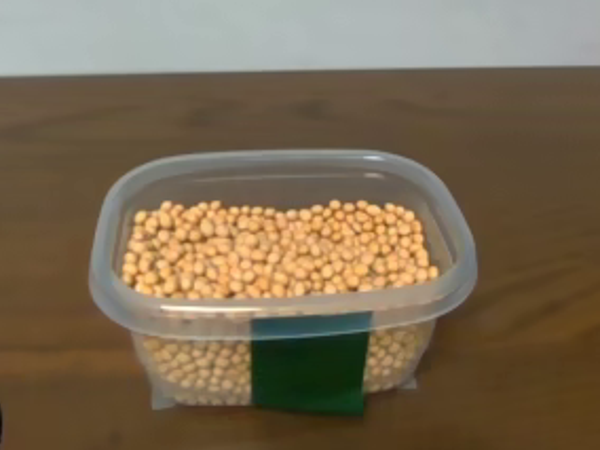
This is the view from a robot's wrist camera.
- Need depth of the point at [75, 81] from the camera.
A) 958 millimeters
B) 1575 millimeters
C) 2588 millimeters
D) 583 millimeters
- D) 583 millimeters
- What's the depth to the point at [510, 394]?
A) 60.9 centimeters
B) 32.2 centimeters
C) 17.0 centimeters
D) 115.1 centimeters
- B) 32.2 centimeters
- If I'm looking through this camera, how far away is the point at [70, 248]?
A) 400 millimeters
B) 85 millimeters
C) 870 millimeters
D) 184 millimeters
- A) 400 millimeters
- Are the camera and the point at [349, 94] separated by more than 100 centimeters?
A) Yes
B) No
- B) No
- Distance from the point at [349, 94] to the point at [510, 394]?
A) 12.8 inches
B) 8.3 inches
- A) 12.8 inches
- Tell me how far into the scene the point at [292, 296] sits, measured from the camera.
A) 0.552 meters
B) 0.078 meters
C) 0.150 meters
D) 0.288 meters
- D) 0.288 meters
